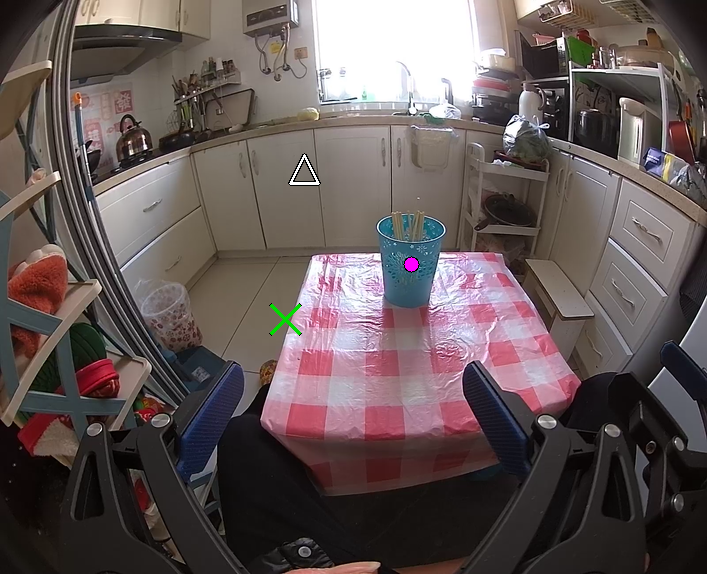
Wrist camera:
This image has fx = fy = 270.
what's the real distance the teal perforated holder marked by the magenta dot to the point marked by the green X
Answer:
~0.840m
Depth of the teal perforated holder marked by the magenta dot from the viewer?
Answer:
~0.482m
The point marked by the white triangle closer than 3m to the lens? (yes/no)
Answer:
Yes
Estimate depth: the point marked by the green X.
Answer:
~1.194m
